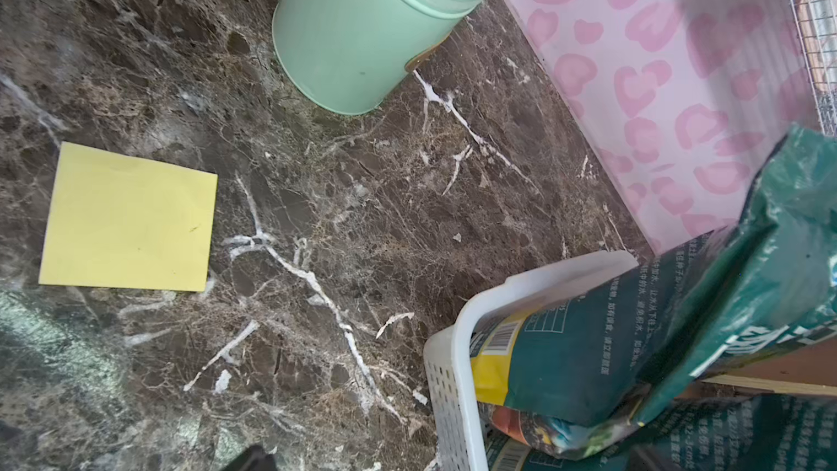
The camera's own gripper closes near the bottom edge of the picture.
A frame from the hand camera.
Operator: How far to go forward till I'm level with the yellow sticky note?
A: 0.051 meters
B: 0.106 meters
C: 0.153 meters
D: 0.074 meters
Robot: C
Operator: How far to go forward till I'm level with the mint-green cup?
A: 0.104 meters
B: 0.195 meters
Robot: B
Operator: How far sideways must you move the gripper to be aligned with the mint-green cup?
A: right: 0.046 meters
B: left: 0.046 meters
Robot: B
